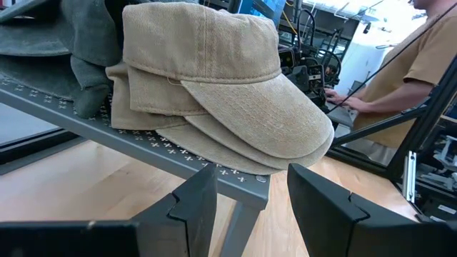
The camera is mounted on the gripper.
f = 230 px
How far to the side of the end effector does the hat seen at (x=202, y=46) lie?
Left by 32 mm
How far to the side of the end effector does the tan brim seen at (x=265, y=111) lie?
Right by 20 mm
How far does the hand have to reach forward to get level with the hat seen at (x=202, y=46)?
Approximately 89 mm
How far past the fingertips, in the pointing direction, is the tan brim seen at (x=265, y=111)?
Approximately 99 mm
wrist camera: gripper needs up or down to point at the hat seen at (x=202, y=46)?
Up
